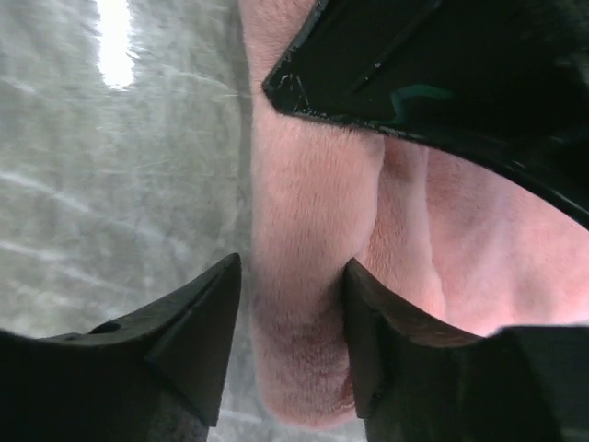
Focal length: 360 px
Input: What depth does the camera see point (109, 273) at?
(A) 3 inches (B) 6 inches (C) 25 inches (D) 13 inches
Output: (B)
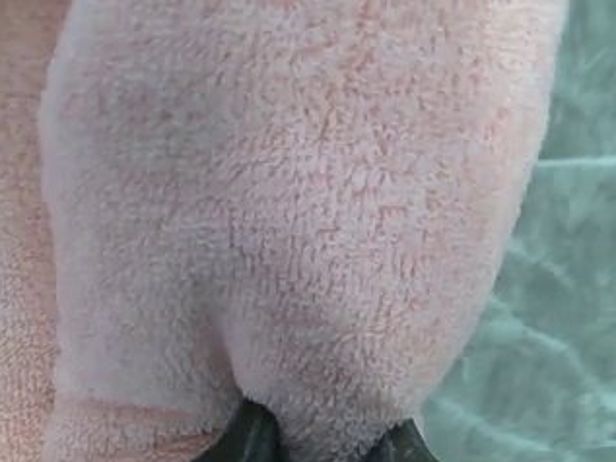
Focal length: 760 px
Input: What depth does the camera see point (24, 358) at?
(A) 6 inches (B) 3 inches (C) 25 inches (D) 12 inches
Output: (A)
